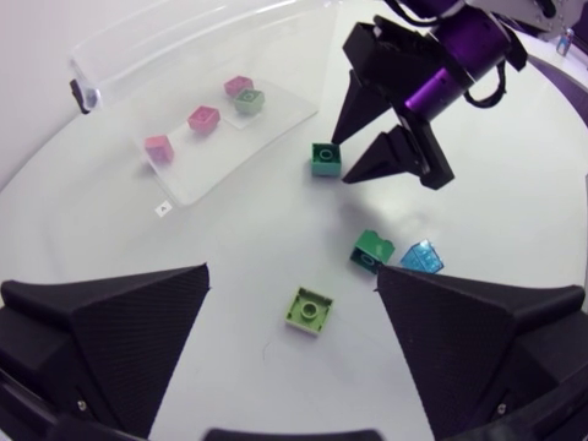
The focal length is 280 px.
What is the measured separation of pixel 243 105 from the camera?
24.4 centimetres

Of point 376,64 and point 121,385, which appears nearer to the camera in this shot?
point 121,385

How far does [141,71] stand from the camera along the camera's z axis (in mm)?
136

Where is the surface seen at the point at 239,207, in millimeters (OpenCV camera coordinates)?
(-58, -13, 291)

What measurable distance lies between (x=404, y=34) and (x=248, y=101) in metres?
0.154

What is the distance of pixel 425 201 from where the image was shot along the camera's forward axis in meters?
0.287

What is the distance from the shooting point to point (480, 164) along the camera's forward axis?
1.028ft

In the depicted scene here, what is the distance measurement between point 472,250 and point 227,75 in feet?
0.966

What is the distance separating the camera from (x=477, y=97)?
396 millimetres

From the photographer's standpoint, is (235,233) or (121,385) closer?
(121,385)

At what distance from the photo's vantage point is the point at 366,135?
1.117 feet

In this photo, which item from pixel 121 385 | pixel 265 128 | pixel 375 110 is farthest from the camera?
pixel 265 128

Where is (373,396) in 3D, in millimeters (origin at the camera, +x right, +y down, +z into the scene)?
(66, 150, 194)

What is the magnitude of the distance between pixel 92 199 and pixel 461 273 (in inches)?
17.81

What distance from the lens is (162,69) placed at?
14.5cm

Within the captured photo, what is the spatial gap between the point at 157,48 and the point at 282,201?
0.248 metres

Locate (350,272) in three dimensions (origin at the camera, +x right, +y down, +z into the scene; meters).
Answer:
(0.053, 0.049, 0.252)

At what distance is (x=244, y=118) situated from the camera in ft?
0.849

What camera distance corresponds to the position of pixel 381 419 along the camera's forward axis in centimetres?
18.2

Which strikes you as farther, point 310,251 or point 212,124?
point 310,251

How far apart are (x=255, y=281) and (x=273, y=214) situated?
7.2cm

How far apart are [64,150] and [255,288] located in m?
0.433

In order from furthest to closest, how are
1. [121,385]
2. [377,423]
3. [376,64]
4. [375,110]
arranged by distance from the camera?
[375,110] → [377,423] → [376,64] → [121,385]
